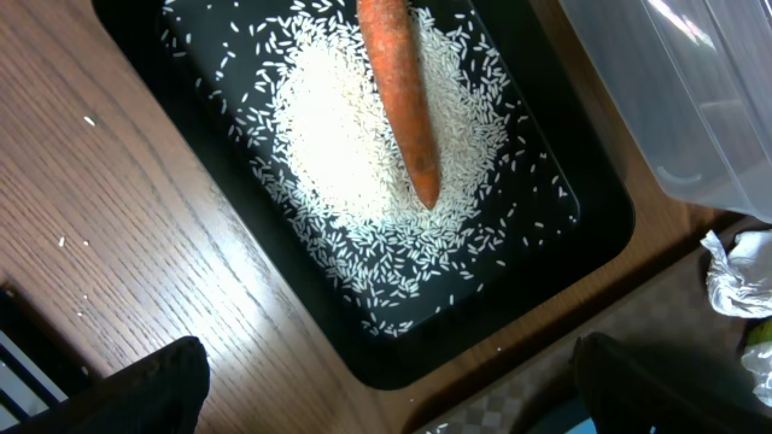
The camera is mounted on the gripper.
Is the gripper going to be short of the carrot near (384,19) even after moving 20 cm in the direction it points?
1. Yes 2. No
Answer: 2. No
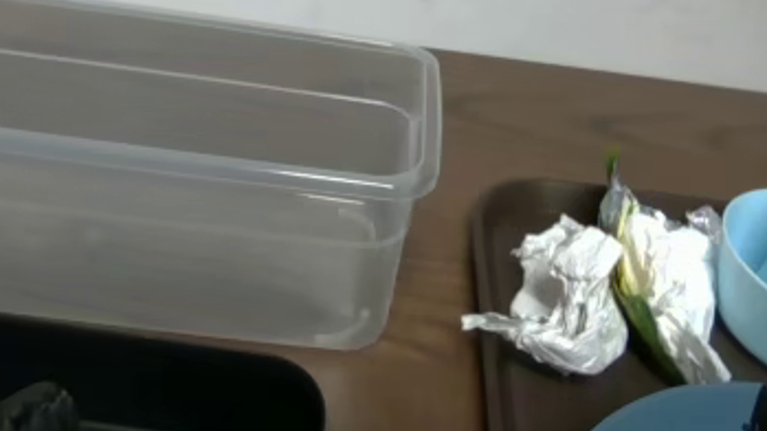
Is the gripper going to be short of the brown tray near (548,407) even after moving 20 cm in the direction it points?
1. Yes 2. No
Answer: 2. No
